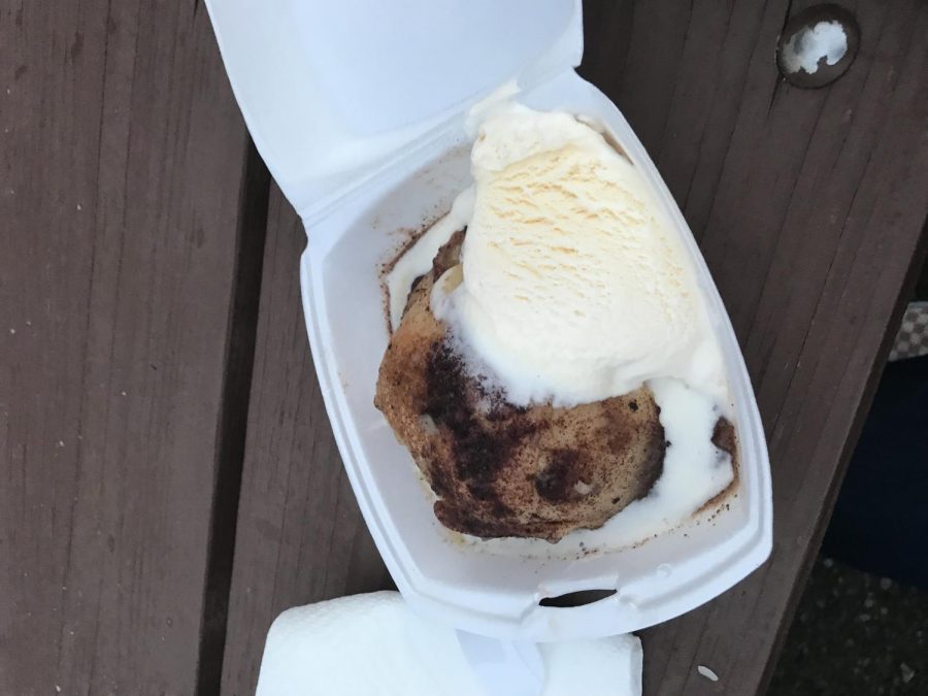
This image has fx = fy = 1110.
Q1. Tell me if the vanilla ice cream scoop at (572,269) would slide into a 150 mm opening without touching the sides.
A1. Yep.

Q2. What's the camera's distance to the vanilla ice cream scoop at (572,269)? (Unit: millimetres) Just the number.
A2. 296

